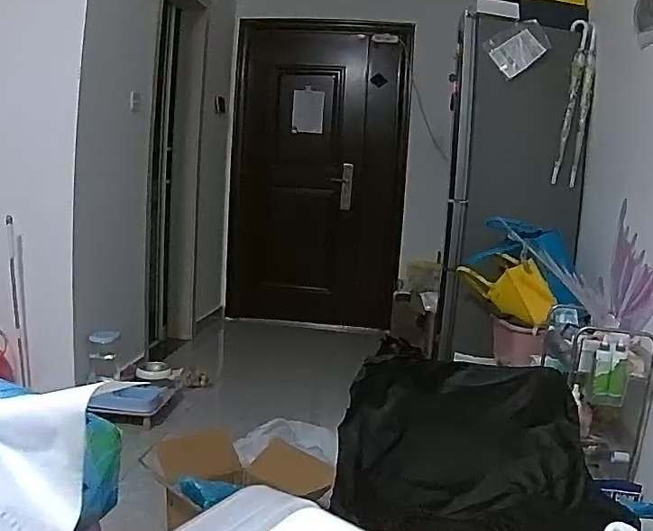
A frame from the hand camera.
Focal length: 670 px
Which has the larger distance to the camera, the spot at pixel (574, 438) or the spot at pixel (146, 191)? -> The spot at pixel (146, 191).
The spot at pixel (42, 0) vs the spot at pixel (142, 86): is the first one farther from the camera? Reply YES or NO. -> NO.
Between the spot at pixel (68, 274) and the spot at pixel (123, 240), which is at greater depth? -> The spot at pixel (123, 240).
Where along the depth axis is the spot at pixel (480, 55), counting from the camera (metres)? -> 2.69 m.
